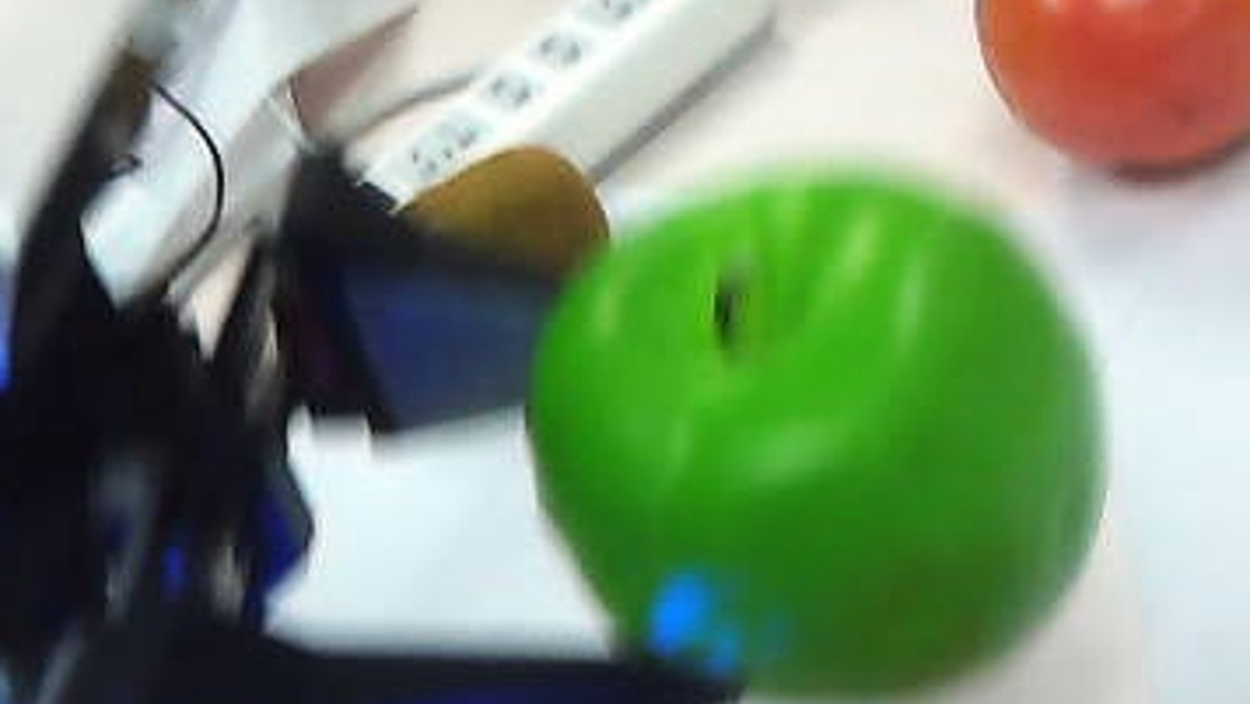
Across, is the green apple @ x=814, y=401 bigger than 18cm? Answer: No
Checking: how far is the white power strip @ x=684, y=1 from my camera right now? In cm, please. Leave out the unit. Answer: 53.0
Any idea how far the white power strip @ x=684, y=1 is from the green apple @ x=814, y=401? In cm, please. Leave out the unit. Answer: 35.3
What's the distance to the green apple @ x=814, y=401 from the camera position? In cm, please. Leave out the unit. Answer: 19.9
